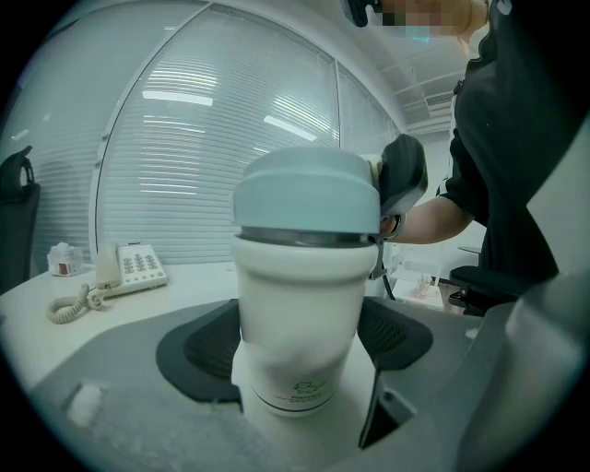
<question>From where this photo was taken, how far away is the surface at <222, 193>?
[A] 5.9 cm [B] 11.8 cm [C] 46.7 cm [D] 23.5 cm</question>
<answer>C</answer>
<question>which is deeper the surface at <399, 247> or the surface at <234, 132>
[A] the surface at <234, 132> [B] the surface at <399, 247></question>
<answer>B</answer>
<question>how far away is the surface at <234, 231> from the camera in this shot
[A] 32.5 cm [B] 124.4 cm [C] 50.9 cm [D] 79.6 cm</question>
<answer>C</answer>
<question>Quick one: the surface at <220, 286> or the surface at <218, 184>, which is farther out from the camera?
[A] the surface at <220, 286> [B] the surface at <218, 184></question>
<answer>B</answer>
<question>What depth does the camera see the surface at <243, 147> at?
[A] 196.0 cm [B] 48.5 cm [C] 394.3 cm [D] 97.5 cm</question>
<answer>B</answer>
